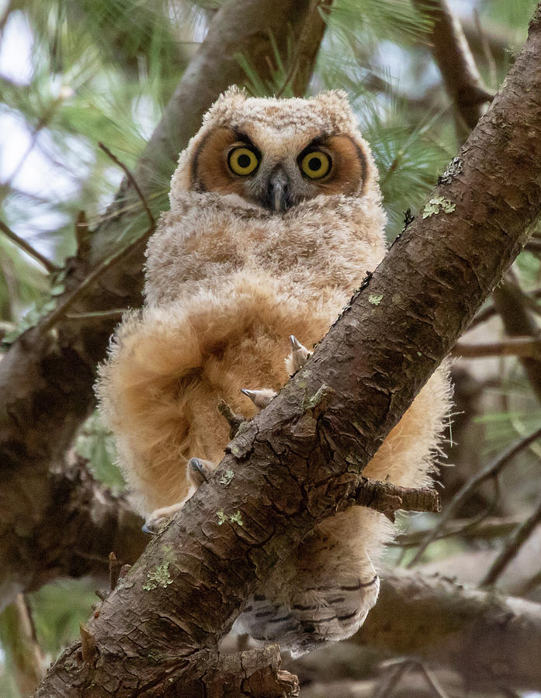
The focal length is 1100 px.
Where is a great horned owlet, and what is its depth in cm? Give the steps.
Pixel: (241, 320)
Opposite edges: (241, 91), (284, 646)
Span in pixels = √((284 - 241)² + (646 - 91)²) = 557 px
Real span ≈ 37.0 cm
Distance from the camera = focal length × real span / span in pixels = 1100 × 37.0 / 557 = 73.1 cm
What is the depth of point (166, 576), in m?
0.642
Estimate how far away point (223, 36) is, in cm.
92.4
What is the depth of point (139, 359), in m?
0.699
